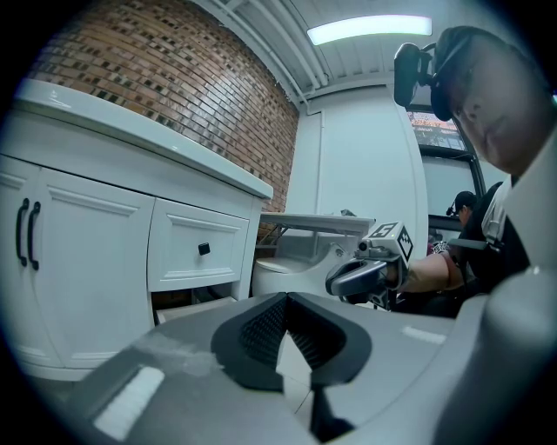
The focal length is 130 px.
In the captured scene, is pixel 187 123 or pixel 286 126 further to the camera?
pixel 286 126

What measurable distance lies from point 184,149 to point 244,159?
77.8 cm

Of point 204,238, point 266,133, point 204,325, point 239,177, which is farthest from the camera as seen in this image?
point 266,133

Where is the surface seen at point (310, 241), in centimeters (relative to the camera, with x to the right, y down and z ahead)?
(26.7, 16.5, 116.8)

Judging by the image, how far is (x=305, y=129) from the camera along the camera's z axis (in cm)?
144.5

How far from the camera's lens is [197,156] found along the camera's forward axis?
264 millimetres

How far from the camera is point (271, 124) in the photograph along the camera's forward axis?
1.139m

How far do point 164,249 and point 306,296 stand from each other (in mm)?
332

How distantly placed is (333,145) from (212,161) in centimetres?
136.6

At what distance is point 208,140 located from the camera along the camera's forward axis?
693 millimetres

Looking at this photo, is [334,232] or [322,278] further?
[334,232]

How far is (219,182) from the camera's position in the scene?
0.355m

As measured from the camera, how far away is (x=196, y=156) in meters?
0.261

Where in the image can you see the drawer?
(196, 310)

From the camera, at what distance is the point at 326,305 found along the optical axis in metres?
0.081

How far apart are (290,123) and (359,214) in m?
1.317

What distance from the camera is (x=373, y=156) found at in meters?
1.009

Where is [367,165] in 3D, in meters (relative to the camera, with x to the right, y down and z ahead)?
(0.805, -0.535, 1.031)
